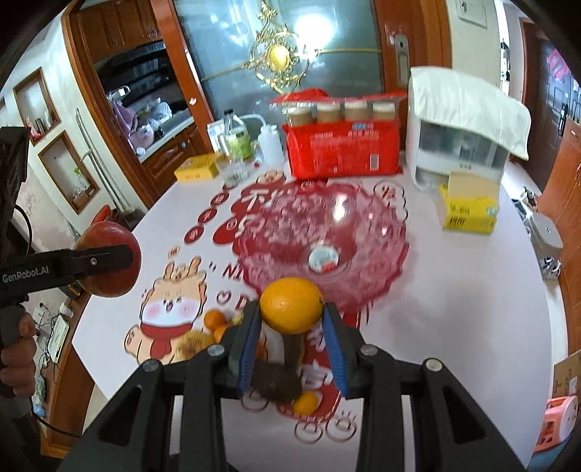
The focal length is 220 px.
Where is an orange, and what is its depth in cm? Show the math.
Position in the image: (291, 305)
Opposite edges: (260, 305), (322, 305)
Size in pixels = 322 - 260 = 62 px
Real size ≈ 3.3 cm
Distance from the camera = focal length × real size / size in pixels = 220 × 3.3 / 62 = 11.7 cm
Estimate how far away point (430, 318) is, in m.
0.288
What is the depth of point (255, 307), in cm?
11.0
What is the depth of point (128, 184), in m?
1.161
